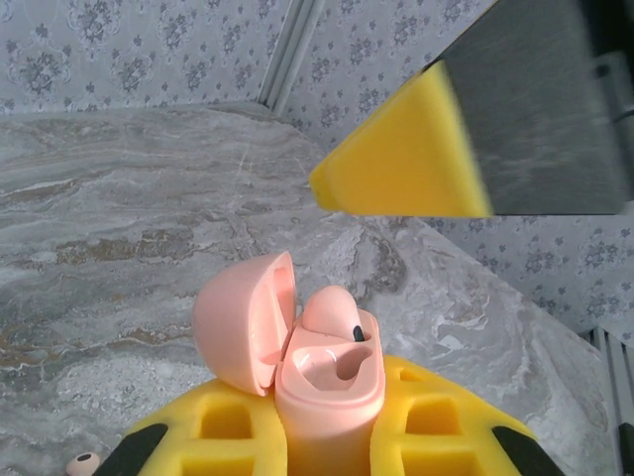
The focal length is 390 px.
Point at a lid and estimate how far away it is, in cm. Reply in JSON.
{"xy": [243, 317], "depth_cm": 6.4}
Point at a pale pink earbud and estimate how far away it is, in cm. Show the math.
Location: (331, 312)
Edges: (306, 304), (359, 316)
Size in the image = √((359 - 306)² + (316 - 304)²) = 54 px
Physical size ≈ 1.2 cm
Distance = focal length × physical size / size in the image = 390 × 1.2 / 54 = 8.7 cm
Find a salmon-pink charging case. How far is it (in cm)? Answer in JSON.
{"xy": [327, 376], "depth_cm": 7.8}
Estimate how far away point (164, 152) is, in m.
0.486
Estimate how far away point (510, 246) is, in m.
0.669
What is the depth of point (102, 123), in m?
0.474
